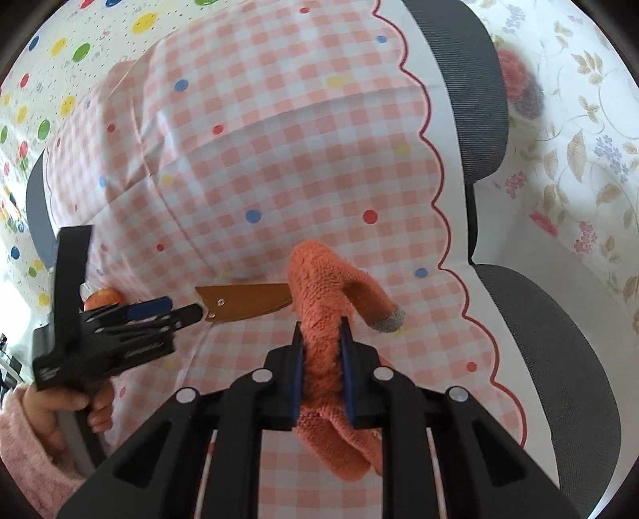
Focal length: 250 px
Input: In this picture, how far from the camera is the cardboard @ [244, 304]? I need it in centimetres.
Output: Depth: 26.1 cm.
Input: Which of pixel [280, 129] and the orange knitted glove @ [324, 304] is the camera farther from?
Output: Pixel [280, 129] sits farther back.
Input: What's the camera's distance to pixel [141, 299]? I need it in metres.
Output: I'd estimate 0.307 m.
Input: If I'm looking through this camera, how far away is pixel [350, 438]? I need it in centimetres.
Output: 8.2 cm, roughly.
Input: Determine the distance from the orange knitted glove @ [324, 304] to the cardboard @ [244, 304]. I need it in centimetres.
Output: About 17.3 cm.
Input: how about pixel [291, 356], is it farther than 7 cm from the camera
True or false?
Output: true
